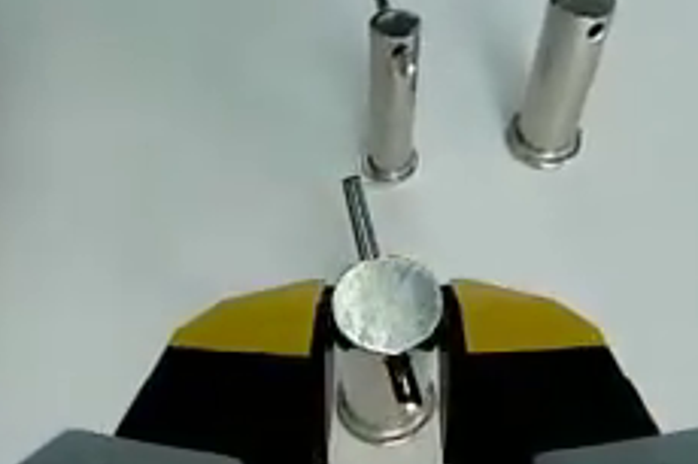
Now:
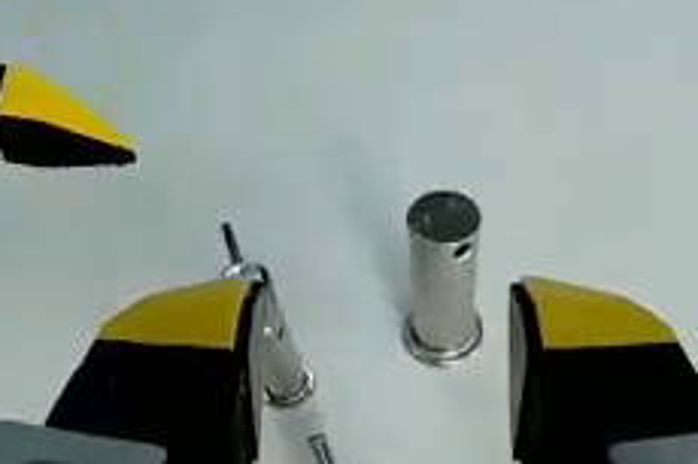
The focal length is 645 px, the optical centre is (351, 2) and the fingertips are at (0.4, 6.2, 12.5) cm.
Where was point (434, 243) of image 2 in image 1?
[572, 17]
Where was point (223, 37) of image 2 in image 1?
out of view
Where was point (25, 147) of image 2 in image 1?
out of view
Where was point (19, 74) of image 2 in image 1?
out of view
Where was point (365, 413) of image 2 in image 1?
[458, 207]
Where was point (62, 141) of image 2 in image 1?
out of view
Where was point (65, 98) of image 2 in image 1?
out of view
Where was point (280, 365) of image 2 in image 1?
[392, 132]
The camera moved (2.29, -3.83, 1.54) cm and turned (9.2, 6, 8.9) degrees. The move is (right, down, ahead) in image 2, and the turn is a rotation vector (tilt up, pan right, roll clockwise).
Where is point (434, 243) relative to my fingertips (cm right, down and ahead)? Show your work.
Same point in image 1: (572, 17)
Lens distortion: too large to triangulate
Depth ≈ 15.7 cm
Right of the camera ≈ 2.1 cm
Down from the camera ≈ 6.2 cm
From the fingertips = (right, down, depth) − fingertips = (2.1, 6.2, 15.7) − (0.4, 6.2, 12.5) = (1.7, 0.0, 3.2) cm
If I closed now, would that point be between the fingertips? no
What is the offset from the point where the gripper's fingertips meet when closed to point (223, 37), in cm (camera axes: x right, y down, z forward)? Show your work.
Same point in image 1: out of view, so can't triangulate
Depth ≈ 36.9 cm
Right of the camera ≈ -7.5 cm
Down from the camera ≈ 2.1 cm
From the fingertips = (right, down, depth) − fingertips = (-7.5, 2.1, 36.9) − (0.4, 6.2, 12.5) = (-7.9, -4.1, 24.4) cm
If I closed now, would that point be between the fingertips? no
